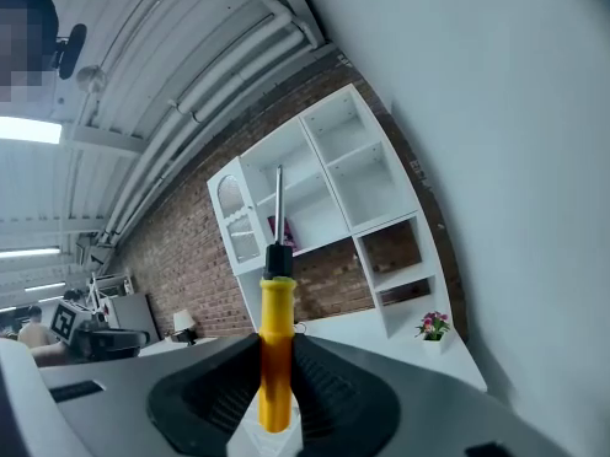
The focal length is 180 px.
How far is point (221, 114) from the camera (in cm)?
129.6
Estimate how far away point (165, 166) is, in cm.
168.1
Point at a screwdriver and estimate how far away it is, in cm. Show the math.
Pixel: (274, 347)
Edge pixels: (262, 298), (293, 299)
Span in the image = √((293 - 262)² + (299 - 298)²) = 31 px
True span ≈ 1.7 cm
Depth = focal length · true span / span in the image = 180 · 1.7 / 31 = 9.9 cm
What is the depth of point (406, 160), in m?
0.879
